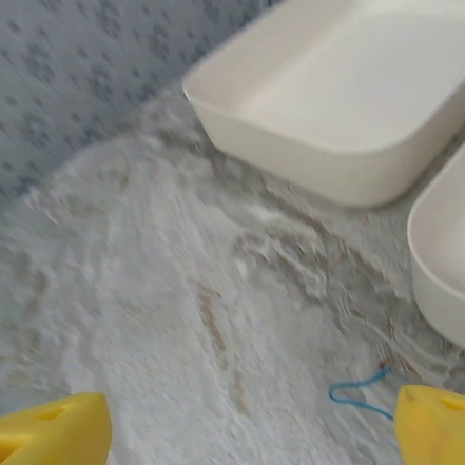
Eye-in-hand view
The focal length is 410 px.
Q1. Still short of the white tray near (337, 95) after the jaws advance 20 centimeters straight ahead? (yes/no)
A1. Yes

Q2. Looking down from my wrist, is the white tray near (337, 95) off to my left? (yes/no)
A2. No

